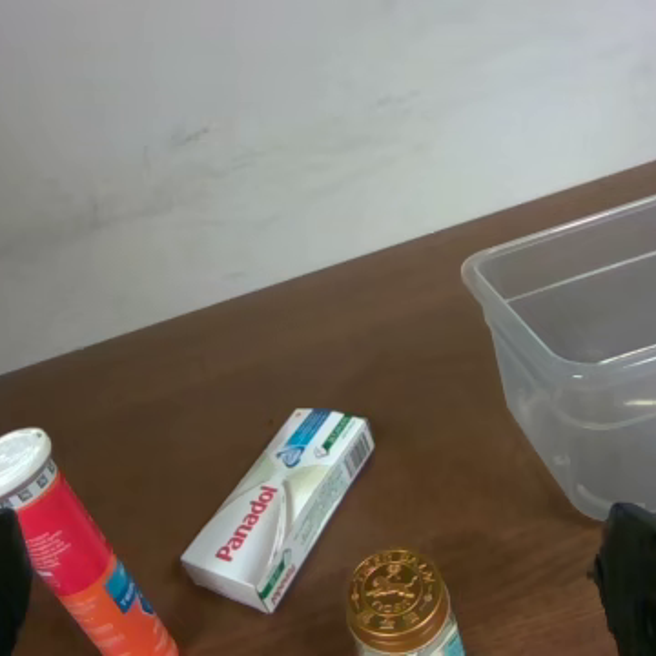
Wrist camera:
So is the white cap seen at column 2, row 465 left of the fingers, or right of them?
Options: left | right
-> left
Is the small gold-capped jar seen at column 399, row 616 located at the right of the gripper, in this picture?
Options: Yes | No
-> Yes
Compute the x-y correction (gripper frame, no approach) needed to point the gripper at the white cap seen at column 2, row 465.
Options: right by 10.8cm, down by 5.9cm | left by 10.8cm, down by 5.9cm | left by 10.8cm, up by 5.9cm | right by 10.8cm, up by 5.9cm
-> left by 10.8cm, down by 5.9cm
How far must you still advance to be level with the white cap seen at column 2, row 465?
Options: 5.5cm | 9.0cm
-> 9.0cm
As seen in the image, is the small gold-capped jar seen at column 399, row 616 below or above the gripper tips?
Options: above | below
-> below
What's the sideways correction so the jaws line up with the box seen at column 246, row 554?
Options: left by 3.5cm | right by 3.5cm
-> left by 3.5cm
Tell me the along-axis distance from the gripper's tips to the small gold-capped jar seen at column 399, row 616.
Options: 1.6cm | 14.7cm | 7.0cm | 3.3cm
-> 7.0cm
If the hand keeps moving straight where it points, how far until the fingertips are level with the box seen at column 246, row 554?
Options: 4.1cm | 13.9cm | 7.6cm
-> 13.9cm
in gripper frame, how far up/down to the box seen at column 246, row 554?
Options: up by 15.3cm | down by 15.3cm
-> down by 15.3cm
